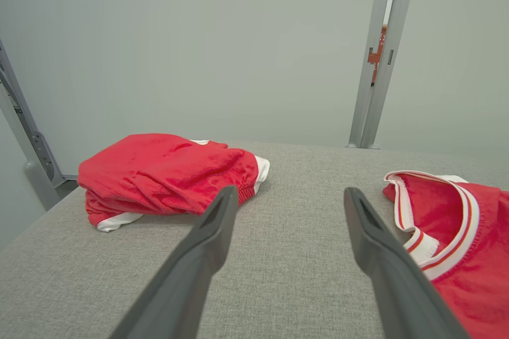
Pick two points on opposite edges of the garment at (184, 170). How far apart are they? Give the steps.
Real size: about 18.0 cm
Edge pixels: (86, 189), (260, 157)
Apparent size = sqrt((260 - 86)^2 + (189 - 157)^2) = 177 px
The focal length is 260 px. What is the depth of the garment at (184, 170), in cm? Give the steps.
Depth = focal length * real size / apparent size = 260 * 18.0 / 177 = 26.4 cm
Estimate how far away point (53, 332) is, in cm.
17.7
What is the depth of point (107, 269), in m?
0.222
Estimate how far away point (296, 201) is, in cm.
30.0
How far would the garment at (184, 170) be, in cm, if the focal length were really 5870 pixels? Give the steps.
Depth = focal length * real size / apparent size = 5870 * 18.0 / 177 = 596.9 cm
